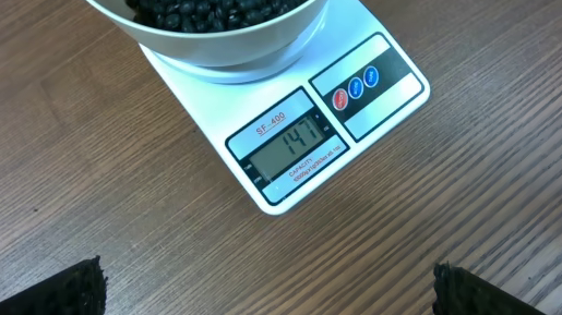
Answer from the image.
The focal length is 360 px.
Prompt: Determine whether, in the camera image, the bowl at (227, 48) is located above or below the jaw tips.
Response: The bowl at (227, 48) appears above the jaw tips in the camera image.

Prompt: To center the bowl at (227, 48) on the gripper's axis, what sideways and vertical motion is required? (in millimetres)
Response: It's 25mm to the left and 42mm up.

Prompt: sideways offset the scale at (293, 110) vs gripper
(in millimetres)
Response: Approximately 10mm to the right.

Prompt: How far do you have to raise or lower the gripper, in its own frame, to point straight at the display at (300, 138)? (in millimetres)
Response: Shift 23mm down.

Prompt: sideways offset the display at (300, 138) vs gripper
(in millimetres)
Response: Approximately 16mm to the right.

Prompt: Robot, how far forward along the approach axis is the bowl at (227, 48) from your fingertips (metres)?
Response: 0.116m or so.

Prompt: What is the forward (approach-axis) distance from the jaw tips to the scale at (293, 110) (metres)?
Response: It's 0.163m.

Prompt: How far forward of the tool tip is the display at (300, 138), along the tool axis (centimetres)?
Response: I'd say 15.2cm.

